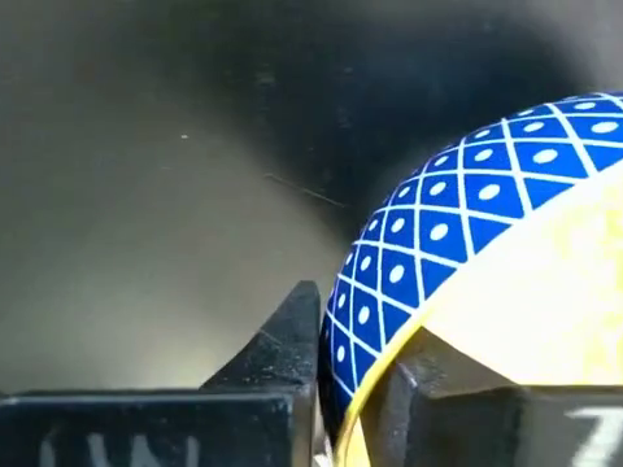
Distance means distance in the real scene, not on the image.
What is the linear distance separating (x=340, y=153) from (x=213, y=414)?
0.290 ft

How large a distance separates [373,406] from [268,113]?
0.07 metres

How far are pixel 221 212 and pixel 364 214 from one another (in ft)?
0.14

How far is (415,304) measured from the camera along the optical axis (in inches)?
2.56

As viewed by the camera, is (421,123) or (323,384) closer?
(323,384)

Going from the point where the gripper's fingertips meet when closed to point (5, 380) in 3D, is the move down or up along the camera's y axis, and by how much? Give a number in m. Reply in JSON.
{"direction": "down", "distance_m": 0.044}

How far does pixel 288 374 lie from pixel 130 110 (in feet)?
0.26

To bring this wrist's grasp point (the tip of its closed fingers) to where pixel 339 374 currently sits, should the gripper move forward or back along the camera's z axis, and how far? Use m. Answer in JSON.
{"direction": "back", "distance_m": 0.033}

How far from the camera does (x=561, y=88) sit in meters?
0.10

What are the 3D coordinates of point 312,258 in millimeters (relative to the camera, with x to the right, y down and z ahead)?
(0, 8, 136)

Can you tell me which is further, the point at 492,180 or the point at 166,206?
the point at 166,206

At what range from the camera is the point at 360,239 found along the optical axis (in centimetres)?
8.9

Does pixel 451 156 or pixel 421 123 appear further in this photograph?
pixel 421 123

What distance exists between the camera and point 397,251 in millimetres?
74

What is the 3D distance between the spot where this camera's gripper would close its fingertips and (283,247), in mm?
31

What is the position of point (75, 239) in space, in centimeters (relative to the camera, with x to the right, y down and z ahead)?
(-7.3, 0.2, 12.9)

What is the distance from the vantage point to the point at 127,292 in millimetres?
143

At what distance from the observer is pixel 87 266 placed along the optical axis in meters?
0.14

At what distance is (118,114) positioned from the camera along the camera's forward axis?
0.342ft

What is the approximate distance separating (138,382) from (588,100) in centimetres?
18.0

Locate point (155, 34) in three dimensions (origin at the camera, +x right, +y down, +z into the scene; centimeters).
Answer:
(-3.5, -4.5, 9.3)

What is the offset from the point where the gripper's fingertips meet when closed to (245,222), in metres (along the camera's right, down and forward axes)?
(-0.027, -0.021, 0.017)

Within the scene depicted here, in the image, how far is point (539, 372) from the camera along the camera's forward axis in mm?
128

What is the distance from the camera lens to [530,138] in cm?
7.0

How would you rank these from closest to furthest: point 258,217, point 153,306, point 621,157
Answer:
1. point 621,157
2. point 258,217
3. point 153,306

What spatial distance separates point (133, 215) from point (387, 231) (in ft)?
0.26

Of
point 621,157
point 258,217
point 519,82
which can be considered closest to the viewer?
point 621,157
